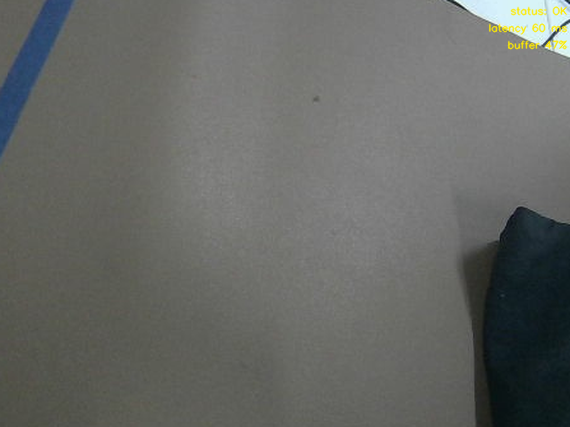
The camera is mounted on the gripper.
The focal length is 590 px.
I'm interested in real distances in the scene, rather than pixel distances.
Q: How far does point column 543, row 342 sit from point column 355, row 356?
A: Best guess: 10.0 cm.
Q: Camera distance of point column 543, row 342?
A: Depth: 27.2 cm.
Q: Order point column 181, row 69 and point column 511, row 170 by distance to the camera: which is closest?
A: Point column 181, row 69 is nearer the lens.
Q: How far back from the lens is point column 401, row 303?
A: 25.5 cm.
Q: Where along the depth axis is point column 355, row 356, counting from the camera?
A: 23.5 cm or so.
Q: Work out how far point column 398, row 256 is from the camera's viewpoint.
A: About 26.5 cm.
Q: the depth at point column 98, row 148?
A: The depth is 23.2 cm.
